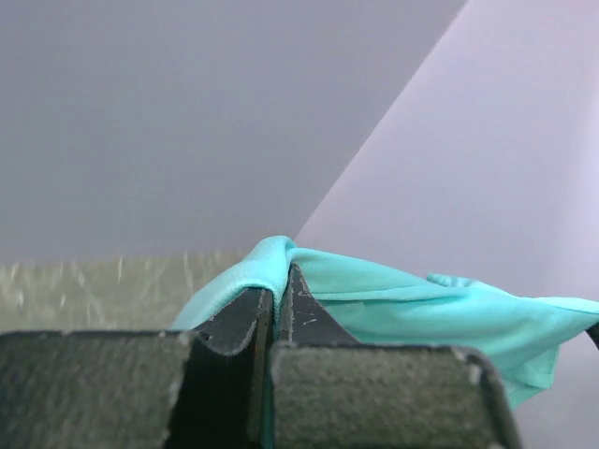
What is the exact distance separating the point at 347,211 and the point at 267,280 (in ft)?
2.908

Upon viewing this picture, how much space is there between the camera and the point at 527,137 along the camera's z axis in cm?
70.1

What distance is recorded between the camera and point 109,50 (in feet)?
1.585

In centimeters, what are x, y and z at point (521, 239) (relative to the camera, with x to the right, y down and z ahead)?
(43.9, 2.6, 71.3)

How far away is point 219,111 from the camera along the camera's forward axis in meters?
0.645

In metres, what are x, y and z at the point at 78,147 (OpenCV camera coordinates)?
(-0.335, -0.121, 0.553)

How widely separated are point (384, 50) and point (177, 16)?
1.428 feet

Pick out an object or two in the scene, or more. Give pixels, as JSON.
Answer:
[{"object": "cloth", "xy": [421, 303]}]

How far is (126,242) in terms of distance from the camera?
0.750 metres

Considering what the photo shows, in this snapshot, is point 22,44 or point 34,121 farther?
point 34,121

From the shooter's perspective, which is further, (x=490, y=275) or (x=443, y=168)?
(x=443, y=168)

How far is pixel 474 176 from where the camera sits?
0.772 meters

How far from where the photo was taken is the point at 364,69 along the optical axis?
2.503 ft

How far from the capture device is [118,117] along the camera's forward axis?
55.5cm

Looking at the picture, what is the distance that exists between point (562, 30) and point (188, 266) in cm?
88.3

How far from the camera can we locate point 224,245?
0.944 m

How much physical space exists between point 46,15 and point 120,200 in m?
0.316

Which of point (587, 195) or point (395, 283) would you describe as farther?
point (587, 195)
